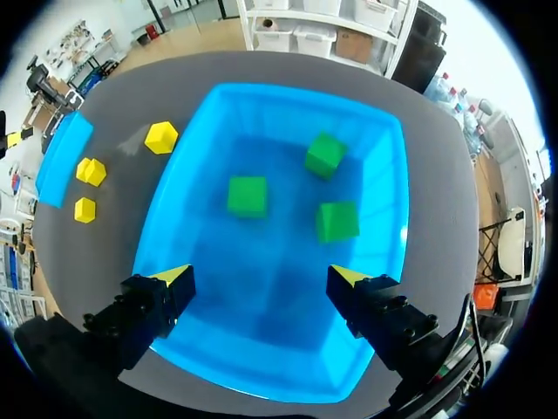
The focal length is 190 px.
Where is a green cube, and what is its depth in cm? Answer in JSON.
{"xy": [247, 201], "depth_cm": 14.5}
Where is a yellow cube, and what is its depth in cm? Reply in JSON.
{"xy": [161, 137], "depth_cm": 18.7}
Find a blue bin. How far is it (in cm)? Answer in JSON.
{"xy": [260, 332], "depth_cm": 14.2}
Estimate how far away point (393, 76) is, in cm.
85.5
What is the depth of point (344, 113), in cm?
12.9
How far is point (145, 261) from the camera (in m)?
0.108
